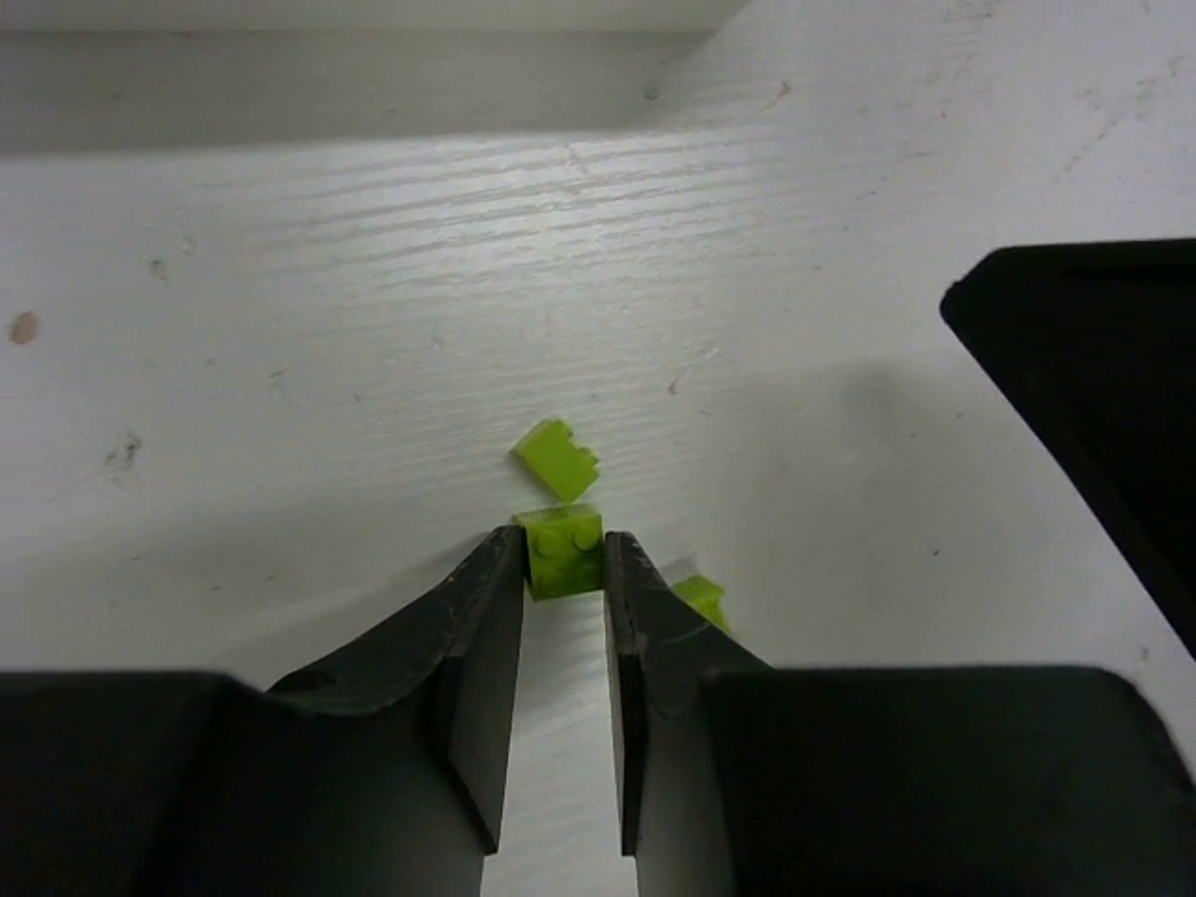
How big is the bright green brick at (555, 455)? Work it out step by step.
Real size ≈ 1.6 cm
Endpoints: (531, 431), (586, 486)
Size in the image = √((586 − 531)² + (486 − 431)²) = 78 px
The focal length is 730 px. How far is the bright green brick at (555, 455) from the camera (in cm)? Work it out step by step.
Distance from the camera = focal length × real size ÷ size in the image = 730 × 1.6 ÷ 78 = 15.0 cm
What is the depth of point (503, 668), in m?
0.107
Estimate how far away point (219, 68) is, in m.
0.132
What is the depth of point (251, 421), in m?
0.140
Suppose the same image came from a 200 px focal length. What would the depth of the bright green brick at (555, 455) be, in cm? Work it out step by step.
Distance from the camera = focal length × real size ÷ size in the image = 200 × 1.6 ÷ 78 = 4.1 cm
